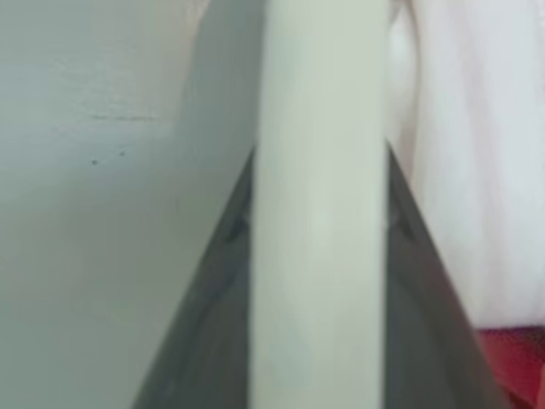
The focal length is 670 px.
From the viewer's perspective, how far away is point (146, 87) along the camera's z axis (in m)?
0.21

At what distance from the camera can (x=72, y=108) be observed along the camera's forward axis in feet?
0.69

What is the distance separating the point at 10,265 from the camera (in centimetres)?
21.5

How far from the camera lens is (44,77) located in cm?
20.9

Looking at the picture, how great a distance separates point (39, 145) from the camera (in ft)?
0.69

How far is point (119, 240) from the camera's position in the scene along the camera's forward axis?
0.21m

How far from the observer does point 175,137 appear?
0.20 m

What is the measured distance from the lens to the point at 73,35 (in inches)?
8.19
